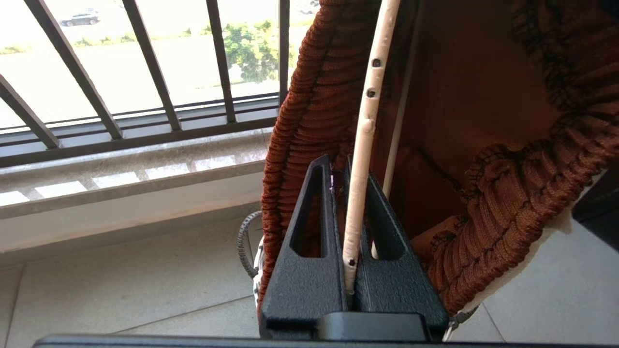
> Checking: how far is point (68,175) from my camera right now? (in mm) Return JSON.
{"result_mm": 708}
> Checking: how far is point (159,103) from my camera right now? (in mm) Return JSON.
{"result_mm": 728}
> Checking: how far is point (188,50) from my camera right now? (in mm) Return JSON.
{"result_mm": 627}
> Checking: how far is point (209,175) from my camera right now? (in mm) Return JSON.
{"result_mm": 759}
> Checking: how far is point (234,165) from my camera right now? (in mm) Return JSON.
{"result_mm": 762}
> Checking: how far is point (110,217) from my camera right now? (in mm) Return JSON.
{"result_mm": 815}
